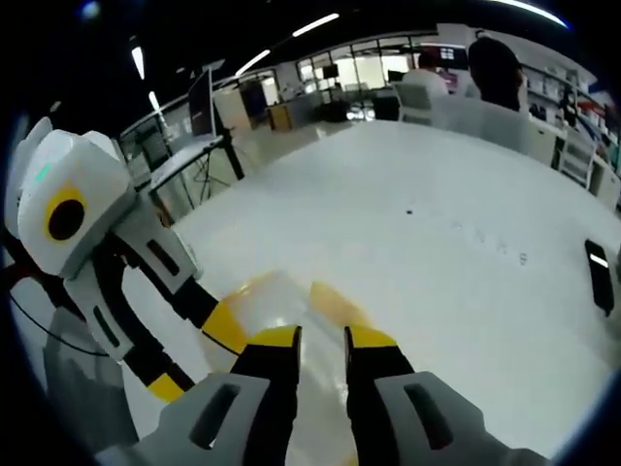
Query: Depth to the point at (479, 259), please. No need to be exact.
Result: ~8 inches
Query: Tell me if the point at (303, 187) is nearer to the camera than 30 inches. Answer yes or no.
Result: yes
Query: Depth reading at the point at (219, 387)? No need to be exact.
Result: ~2 inches
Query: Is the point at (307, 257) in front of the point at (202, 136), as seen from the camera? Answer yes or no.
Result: yes
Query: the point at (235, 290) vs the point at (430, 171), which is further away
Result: the point at (430, 171)
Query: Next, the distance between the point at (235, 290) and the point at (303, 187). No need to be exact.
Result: ~11 inches
